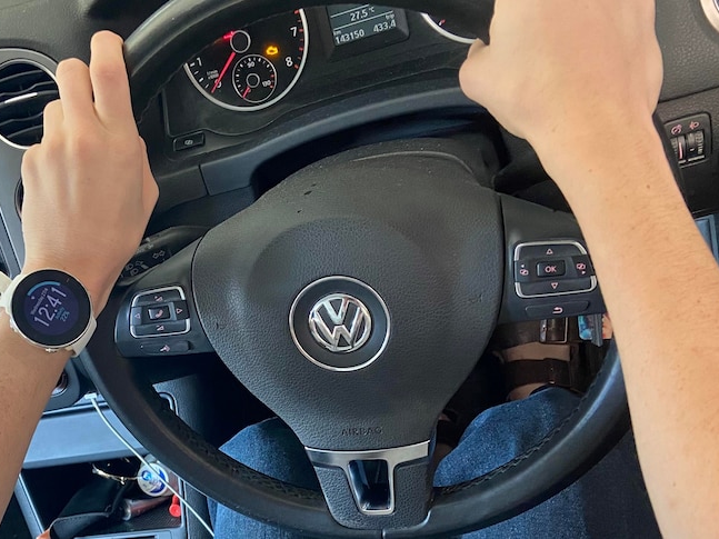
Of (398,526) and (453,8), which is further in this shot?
(398,526)

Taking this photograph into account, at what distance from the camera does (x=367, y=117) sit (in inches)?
28.8

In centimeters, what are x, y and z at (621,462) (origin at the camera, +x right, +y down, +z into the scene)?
(26, 19, 77)

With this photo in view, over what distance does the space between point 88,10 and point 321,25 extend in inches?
9.1

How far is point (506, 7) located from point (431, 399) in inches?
11.6

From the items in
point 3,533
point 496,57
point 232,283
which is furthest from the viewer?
point 3,533

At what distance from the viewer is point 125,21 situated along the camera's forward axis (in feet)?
2.68

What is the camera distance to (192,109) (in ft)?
2.73

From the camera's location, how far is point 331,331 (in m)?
0.60

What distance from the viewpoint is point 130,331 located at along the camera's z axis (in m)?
0.65

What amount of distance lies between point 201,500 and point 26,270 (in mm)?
519

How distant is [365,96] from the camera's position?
2.41 feet

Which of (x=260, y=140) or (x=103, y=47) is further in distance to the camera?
(x=260, y=140)

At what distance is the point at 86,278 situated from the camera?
616mm

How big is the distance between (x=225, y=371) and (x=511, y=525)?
0.39 metres

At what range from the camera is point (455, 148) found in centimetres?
68

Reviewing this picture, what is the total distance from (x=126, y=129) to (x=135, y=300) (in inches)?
5.6

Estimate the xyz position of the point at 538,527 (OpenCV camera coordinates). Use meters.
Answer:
(0.16, 0.23, 0.71)

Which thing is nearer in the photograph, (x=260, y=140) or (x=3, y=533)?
(x=260, y=140)

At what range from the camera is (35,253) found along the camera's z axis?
24.3 inches

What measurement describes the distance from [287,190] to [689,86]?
362 mm

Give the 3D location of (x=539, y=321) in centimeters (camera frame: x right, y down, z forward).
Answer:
(20, 6, 88)

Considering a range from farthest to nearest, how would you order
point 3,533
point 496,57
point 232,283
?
1. point 3,533
2. point 232,283
3. point 496,57
